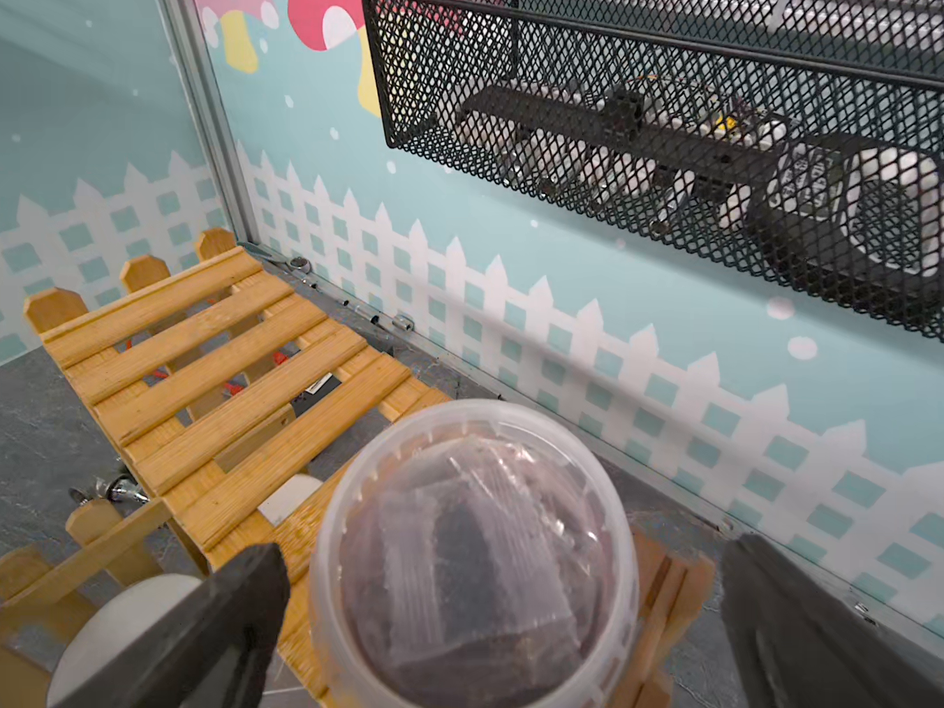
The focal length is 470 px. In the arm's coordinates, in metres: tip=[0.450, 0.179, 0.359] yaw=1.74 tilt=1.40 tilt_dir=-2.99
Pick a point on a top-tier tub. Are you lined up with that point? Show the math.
Top-tier tub: pixel (473, 558)
Going straight down, the gripper lands at: (503, 585)
Gap right in the picture ≈ -0.006 m
Gap up in the picture ≈ 0.004 m
Picture right, in the arm's axes = (cos(yaw), sin(yaw)) = (cos(1.74), sin(1.74)) = (-0.168, 0.986)
Picture up, in the arm's axes = (-sin(yaw), cos(yaw)) = (-0.986, -0.168)
Move = gap right · picture right + gap up · picture up = -0.006 · (-0.168, 0.986) + 0.004 · (-0.986, -0.168) = (-0.003, -0.007) m
Goal = tip + move = (0.450, 0.179) + (-0.003, -0.007) = (0.447, 0.172) m
Distance to move = √((-0.003)² + (-0.007)²) = 0.008 m
Lined up (within 0.02 m)? 0.008 < 0.02, so yes
